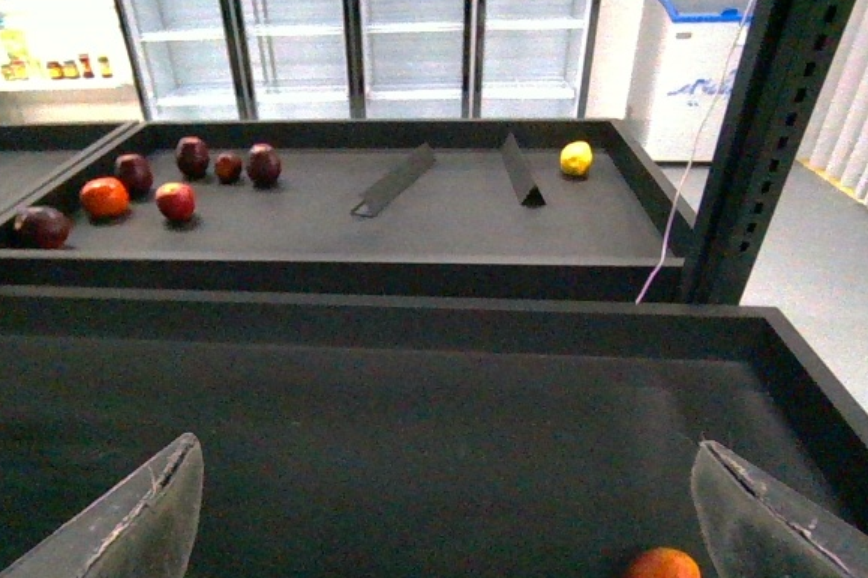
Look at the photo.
Of the glossy red apple @ (176, 195) and the yellow fruit @ (574, 154), which is a longer way from the camera? Answer: yellow fruit
Does the glossy red apple @ (176, 195) fit in 0.11 m of space side to side? Answer: yes
Give me the range from the camera to the black tray @ (442, 475). Answer in meters. Answer: 0.623
